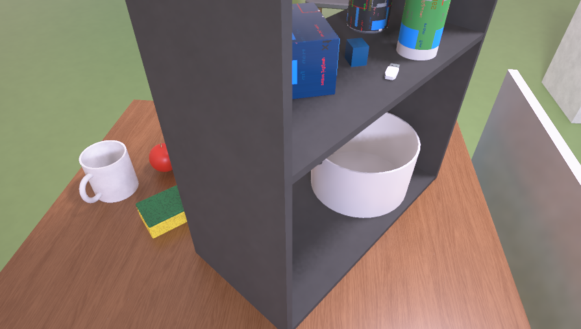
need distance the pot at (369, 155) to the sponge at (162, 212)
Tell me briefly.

It comes to 44.7 cm.

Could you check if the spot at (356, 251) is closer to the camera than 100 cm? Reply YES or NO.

YES

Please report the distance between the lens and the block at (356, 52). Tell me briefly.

The depth is 50.8 cm.

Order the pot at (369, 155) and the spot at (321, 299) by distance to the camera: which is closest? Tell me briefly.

The nearer one is the spot at (321, 299).

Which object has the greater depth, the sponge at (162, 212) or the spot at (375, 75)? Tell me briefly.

The sponge at (162, 212) is further away.

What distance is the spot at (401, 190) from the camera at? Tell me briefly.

Approximately 70.7 cm.

